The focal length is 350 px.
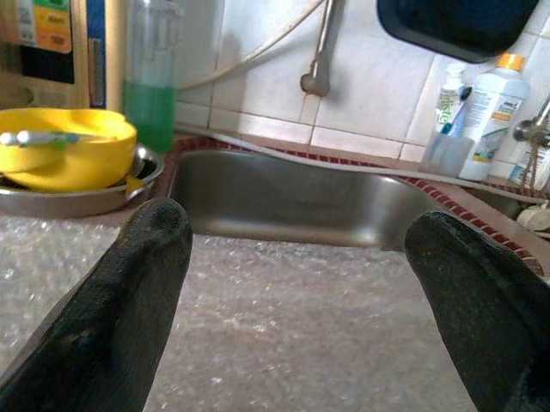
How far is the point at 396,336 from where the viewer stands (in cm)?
19.5

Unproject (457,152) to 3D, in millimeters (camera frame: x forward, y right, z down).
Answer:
(599, 310, -90)

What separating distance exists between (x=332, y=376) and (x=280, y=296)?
0.184 feet

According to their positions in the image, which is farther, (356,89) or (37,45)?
(356,89)

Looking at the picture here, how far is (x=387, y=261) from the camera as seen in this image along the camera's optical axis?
0.867 ft

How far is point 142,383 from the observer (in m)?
0.070

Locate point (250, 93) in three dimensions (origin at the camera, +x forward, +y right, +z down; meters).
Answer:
(0.606, -0.048, -0.192)

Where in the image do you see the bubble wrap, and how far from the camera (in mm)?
(284, 334), 181 mm

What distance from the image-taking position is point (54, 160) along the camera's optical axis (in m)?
0.245

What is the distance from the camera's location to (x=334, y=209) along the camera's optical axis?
626 mm

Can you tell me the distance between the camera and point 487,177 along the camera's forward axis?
0.726 meters

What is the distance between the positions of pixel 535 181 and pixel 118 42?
783 mm

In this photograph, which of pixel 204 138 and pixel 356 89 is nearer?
pixel 204 138

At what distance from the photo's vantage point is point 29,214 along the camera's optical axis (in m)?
0.247

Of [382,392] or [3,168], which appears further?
[3,168]

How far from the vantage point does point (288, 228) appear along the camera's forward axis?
2.048ft

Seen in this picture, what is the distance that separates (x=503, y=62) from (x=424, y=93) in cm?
13.6

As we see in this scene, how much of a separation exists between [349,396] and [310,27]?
567 millimetres
